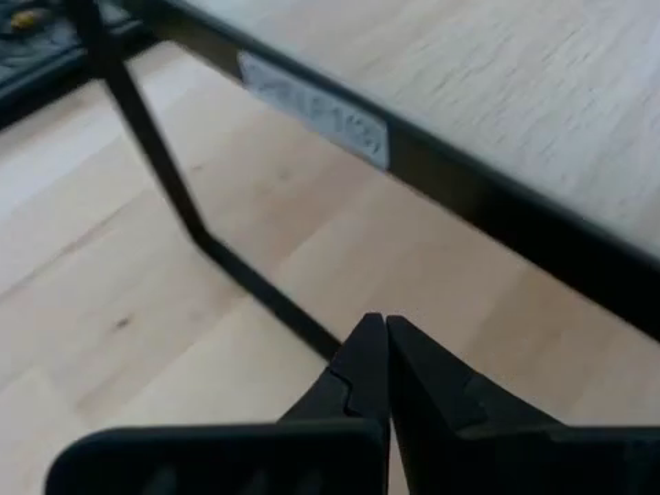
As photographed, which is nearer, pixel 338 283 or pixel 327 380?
pixel 327 380

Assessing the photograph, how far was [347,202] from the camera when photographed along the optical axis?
244mm

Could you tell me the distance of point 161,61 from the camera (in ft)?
1.071

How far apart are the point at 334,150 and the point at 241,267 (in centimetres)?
9.3

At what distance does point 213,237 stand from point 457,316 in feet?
0.425

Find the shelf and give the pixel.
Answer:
[547,110]

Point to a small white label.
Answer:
[315,113]

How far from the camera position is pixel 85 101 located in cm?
30.6

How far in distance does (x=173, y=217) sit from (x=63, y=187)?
0.245 ft

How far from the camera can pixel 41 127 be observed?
294 mm

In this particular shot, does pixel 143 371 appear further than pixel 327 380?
Yes

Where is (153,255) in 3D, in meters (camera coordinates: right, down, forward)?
(-0.091, 0.004, 0.232)

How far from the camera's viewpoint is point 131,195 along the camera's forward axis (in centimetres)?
25.6

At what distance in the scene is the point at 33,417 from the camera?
7.44 inches

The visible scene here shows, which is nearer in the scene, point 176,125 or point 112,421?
point 112,421

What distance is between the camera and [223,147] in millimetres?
273

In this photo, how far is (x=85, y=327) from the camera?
211 mm

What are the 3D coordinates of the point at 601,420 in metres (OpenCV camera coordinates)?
(0.110, 0.070, 0.174)

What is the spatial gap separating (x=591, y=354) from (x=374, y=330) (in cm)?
14.4
